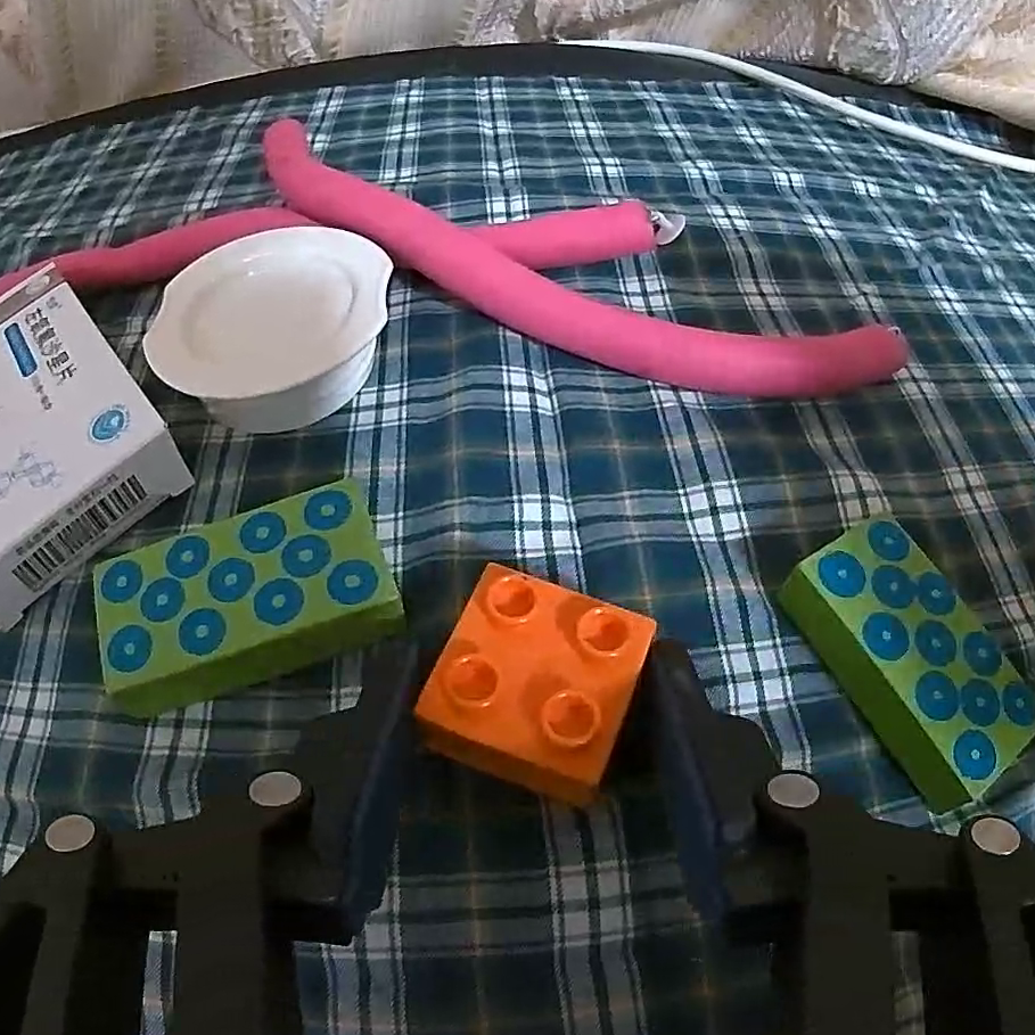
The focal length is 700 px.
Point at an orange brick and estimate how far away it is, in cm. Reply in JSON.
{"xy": [530, 686], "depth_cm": 10.8}
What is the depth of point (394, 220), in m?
0.179
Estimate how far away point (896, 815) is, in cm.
11.0
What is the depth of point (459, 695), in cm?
10.6
